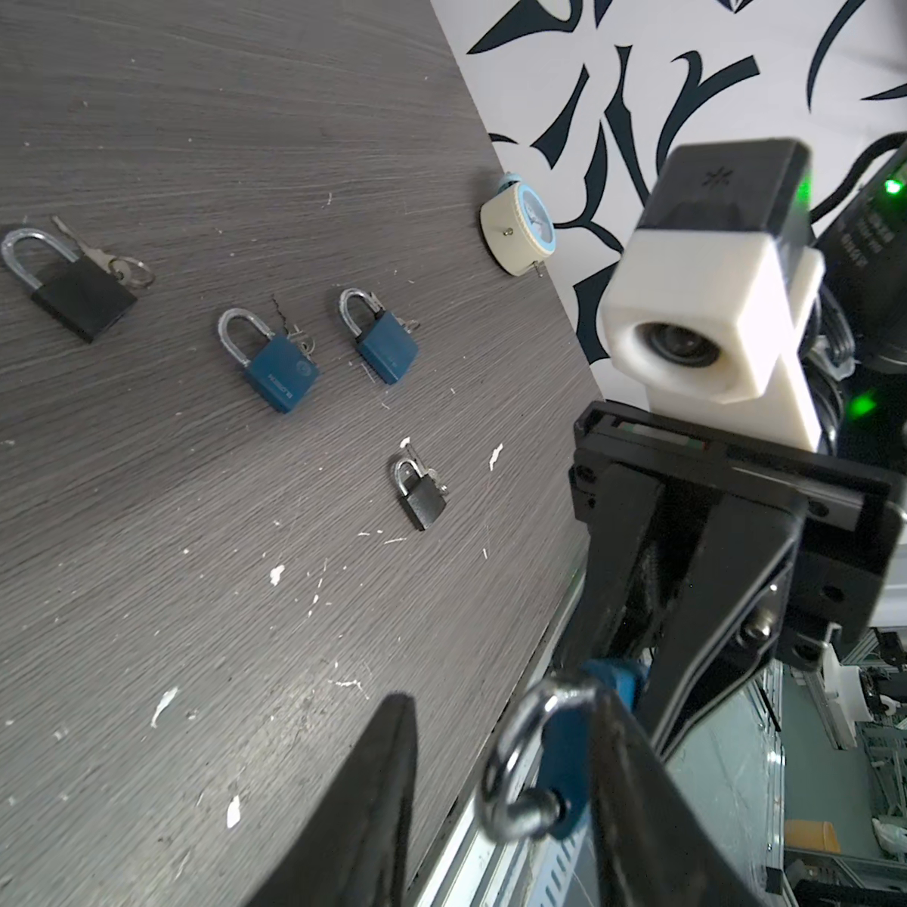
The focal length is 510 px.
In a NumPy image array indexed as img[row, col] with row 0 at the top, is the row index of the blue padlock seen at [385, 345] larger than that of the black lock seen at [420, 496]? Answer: No
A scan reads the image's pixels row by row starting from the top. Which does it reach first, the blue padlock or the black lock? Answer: The blue padlock
